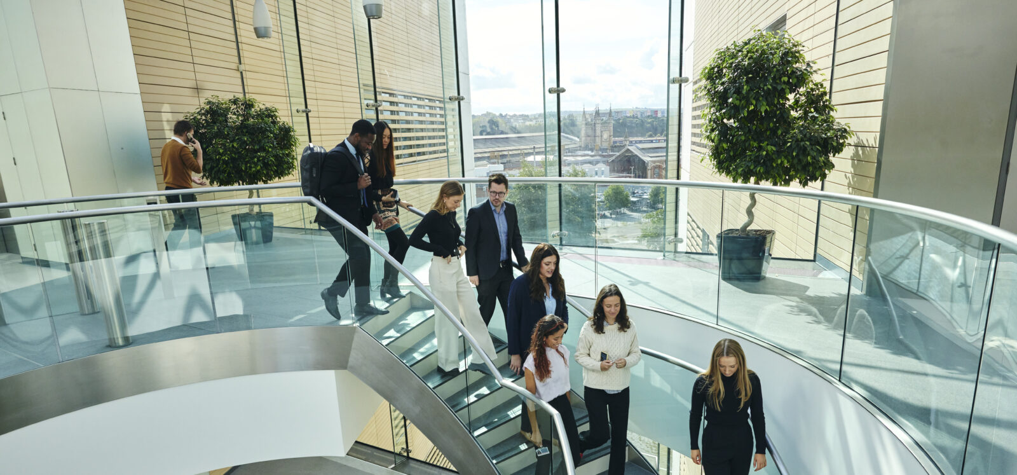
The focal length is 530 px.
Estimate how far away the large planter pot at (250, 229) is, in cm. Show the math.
Edges: (234, 227), (273, 227)
Actual size ≈ 34.1 cm
Apparent size = 273 - 234 = 39 px
Depth = focal length · actual size / apparent size = 530 · 34.1 / 39 = 463.4 cm
